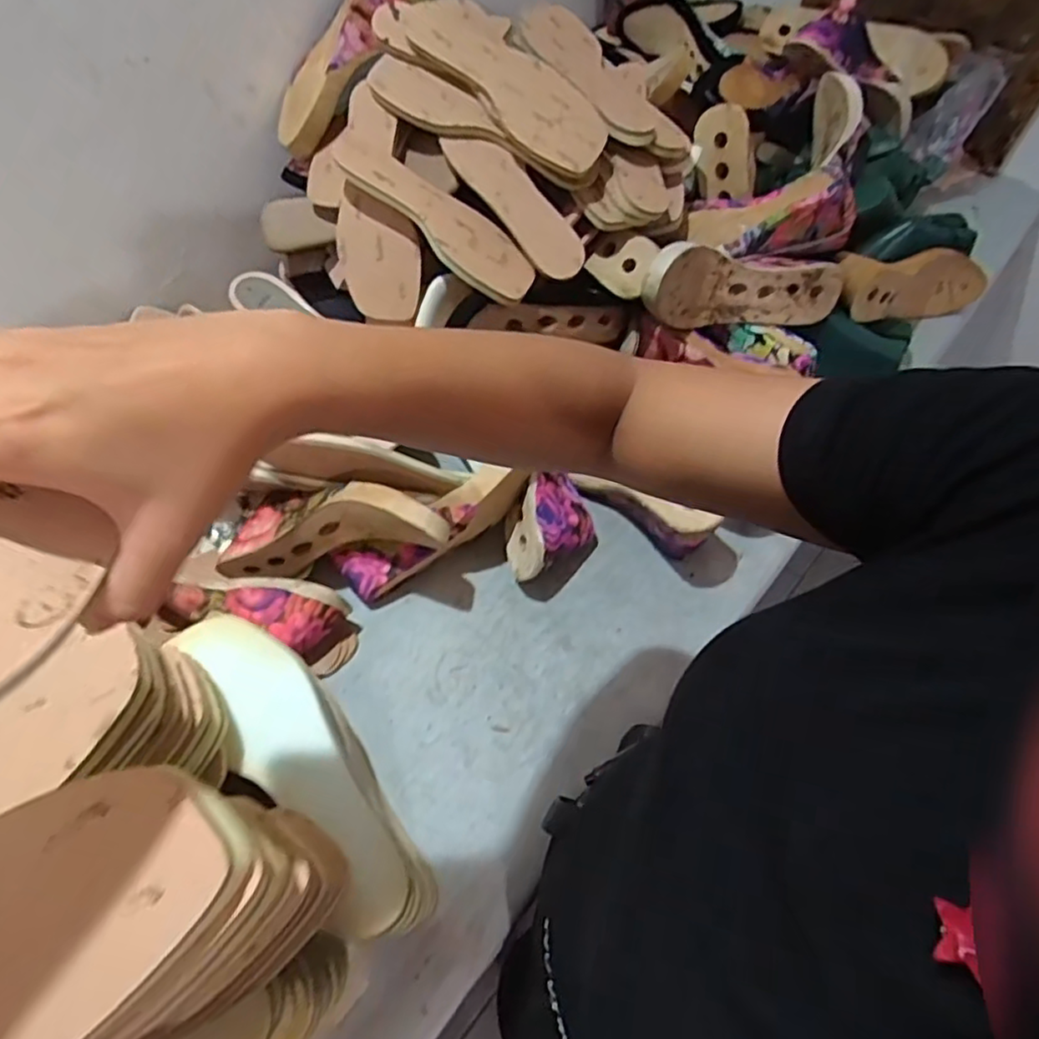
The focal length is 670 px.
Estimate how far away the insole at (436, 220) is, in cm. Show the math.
Opposite edges: (335, 145), (528, 291)
True size ≈ 23.6 cm
Size in the image = √((528 - 335)² + (291 - 145)²) = 242 px
Distance from the camera = focal length × true size / size in the image = 670 × 23.6 / 242 = 65.3 cm
